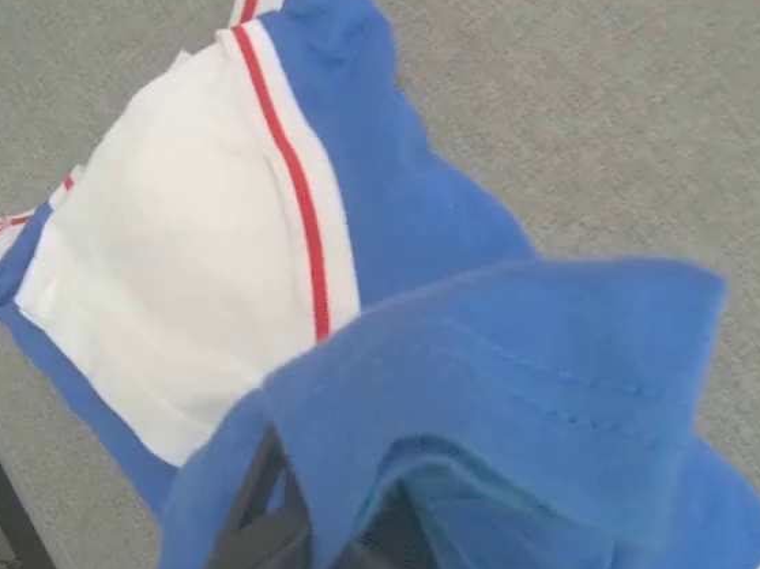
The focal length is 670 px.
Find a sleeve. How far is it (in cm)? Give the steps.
Location: (160, 270)
Endpoints: (30, 356), (408, 99)
Span in pixels = √((408 − 30)² + (356 − 99)²) = 457 px
True span ≈ 16.3 cm
Depth = focal length × true span / span in pixels = 670 × 16.3 / 457 = 23.9 cm
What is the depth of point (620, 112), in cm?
22.5
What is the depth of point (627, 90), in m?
0.226
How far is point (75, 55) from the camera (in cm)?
27.6
